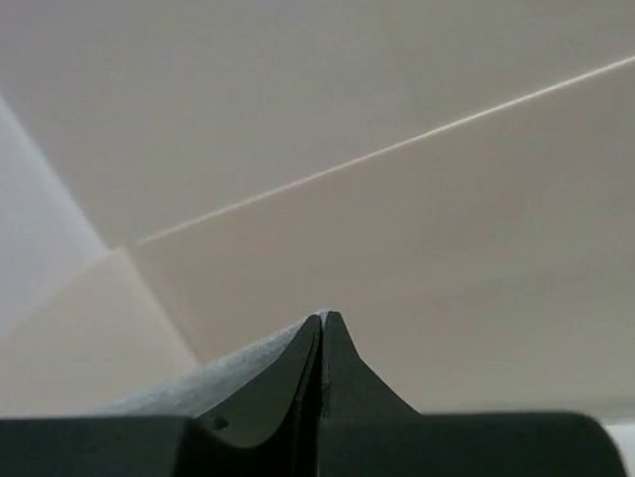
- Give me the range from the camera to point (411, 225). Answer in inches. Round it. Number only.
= 30
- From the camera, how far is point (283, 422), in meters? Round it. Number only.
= 0.07
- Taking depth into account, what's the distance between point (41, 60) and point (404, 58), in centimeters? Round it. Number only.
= 63
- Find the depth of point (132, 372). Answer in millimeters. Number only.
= 1030
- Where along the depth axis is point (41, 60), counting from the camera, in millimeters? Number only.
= 900
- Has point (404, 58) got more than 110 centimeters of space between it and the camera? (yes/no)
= No
